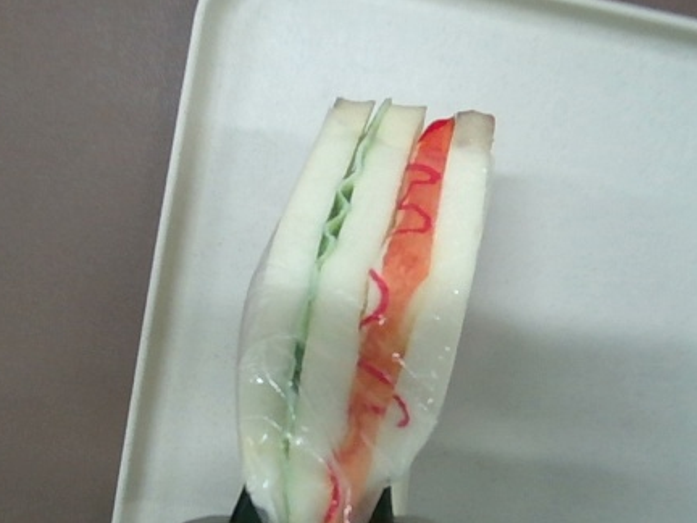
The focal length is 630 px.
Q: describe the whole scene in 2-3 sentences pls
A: A sandwich in clear plastic film is in the middle of the view, with white slices around a green layer and an orange-red layer with thin red squiggles. It's over an off-white tray whose rim shows on the left, with a brownish-grey surface beyond. Dark tips, probably the gripper's, show at the bottom by the lower end of the sandwich.
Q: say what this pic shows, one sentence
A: A clear-wrapped sandwich with green and orange-red layers between white slices, over a pale tray, with dark gripper tips at the bottom edge.
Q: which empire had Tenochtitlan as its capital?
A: The Aztec Empire
Q: Quick one: depth of the point at (418, 433), in cm? No need to be exact.
A: 14
Q: From the camera, how far is the wrapped sandwich at (367, 331), in cm? No need to be exact.
A: 15
Q: For this image, determine the depth of the point at (357, 184). (in cm) No need to be exact.
A: 16
Q: Next, the distance between the point at (418, 433) and the point at (16, 376). (in cm) No need to be exact.
A: 18
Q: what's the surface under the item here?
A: It's a pale off-white tray with a raised rim, sitting on a brownish-grey surface.
